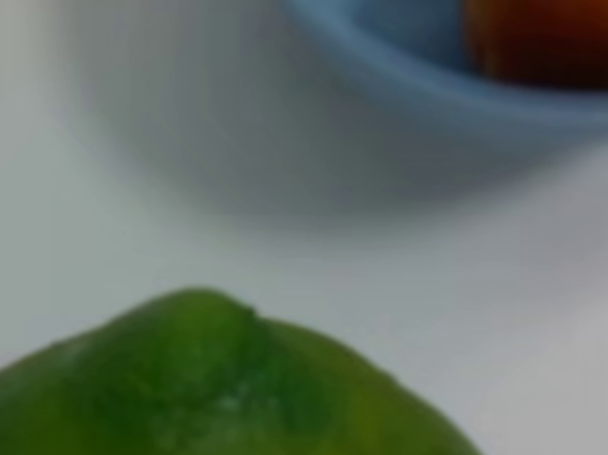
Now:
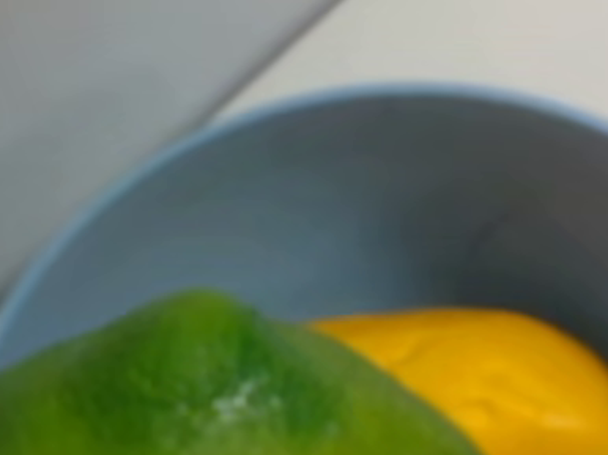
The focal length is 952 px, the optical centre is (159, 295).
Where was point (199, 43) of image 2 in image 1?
out of view
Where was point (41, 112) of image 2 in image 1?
out of view
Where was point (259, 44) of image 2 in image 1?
out of view
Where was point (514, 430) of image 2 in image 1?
out of view
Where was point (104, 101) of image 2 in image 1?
out of view
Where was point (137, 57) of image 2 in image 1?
out of view
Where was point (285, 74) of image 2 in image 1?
out of view
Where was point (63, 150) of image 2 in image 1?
out of view
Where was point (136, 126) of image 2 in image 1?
out of view
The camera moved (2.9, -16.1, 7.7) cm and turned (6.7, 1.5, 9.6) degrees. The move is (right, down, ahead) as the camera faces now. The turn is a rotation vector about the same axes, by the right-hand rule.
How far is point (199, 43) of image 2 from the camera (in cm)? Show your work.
Same point in image 1: out of view, so can't triangulate
Depth ~ 31.0 cm
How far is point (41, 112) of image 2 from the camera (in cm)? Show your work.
Same point in image 1: out of view, so can't triangulate
Depth ~ 27.3 cm
